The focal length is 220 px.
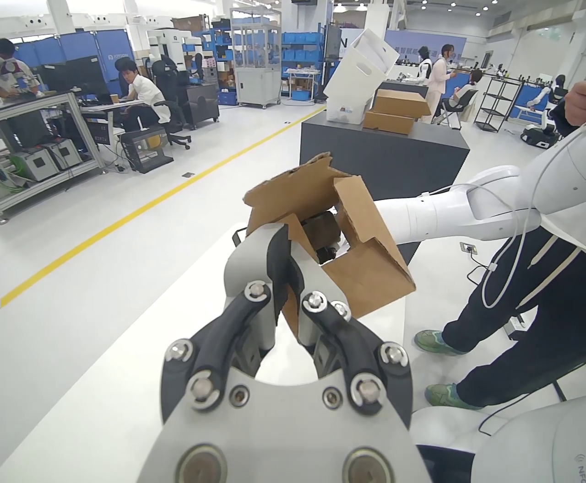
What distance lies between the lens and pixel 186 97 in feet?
11.630

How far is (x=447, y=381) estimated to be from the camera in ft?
3.382

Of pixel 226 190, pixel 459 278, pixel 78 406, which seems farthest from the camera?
pixel 226 190

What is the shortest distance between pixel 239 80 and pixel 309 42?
2.399 m

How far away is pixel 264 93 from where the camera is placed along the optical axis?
17.787 ft

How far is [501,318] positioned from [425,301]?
2.063 feet

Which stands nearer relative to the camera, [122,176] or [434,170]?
[434,170]

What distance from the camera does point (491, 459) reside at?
26.8cm

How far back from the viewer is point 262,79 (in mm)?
5209

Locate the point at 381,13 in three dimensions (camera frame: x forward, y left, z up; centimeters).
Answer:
(511.9, -244.3, 594.6)

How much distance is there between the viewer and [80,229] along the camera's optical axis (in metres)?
1.801

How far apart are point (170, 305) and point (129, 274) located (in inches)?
47.43

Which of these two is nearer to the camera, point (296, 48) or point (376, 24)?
point (376, 24)

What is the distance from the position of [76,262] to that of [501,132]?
25.491 feet

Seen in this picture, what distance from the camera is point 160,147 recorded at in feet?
9.000

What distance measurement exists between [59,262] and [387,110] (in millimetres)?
2329

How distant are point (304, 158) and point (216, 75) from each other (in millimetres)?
7351

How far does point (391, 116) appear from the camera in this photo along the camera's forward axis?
939mm

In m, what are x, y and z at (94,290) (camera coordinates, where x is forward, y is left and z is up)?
(1.361, 1.242, -0.301)

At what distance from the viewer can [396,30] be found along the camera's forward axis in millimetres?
5374

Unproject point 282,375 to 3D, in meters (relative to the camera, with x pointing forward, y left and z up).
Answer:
(0.438, 0.006, -0.266)

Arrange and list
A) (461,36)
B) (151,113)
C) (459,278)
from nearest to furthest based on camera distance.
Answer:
(459,278)
(151,113)
(461,36)

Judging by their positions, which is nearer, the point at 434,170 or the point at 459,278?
the point at 434,170
